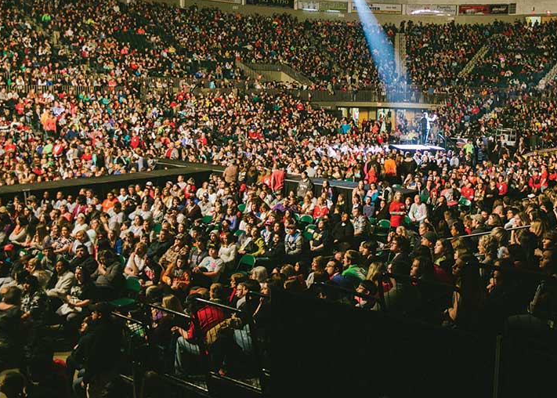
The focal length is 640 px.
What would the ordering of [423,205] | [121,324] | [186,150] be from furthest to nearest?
[186,150] > [423,205] > [121,324]

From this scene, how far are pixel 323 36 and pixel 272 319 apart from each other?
3977 centimetres

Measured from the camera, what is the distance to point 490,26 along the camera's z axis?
41.1m

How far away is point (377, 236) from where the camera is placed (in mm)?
10881

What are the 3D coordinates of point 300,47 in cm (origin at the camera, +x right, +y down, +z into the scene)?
(149, -982, 4113)

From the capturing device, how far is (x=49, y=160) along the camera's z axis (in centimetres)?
1875

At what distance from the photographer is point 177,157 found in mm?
22239

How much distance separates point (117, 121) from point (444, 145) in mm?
14148

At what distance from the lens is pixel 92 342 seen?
564 cm

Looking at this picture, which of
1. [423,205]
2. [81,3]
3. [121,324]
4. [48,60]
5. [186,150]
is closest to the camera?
[121,324]

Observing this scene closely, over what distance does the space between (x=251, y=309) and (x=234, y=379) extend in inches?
24.5

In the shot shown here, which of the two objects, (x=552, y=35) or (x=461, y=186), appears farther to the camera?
(x=552, y=35)

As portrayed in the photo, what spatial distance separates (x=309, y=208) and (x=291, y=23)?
3264cm

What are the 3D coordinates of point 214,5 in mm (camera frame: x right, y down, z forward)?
(-4129, -12851, 42772)

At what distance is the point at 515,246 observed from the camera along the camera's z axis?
19.4 ft

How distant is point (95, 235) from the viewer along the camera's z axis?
11.8m

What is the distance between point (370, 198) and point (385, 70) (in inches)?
1182

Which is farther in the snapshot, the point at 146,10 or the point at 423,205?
the point at 146,10

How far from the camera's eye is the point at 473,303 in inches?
179

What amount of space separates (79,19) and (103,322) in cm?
2967

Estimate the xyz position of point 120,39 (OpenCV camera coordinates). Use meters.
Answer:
(-7.91, -8.15, 33.66)

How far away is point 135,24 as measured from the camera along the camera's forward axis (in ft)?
117

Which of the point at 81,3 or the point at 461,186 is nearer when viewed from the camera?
the point at 461,186
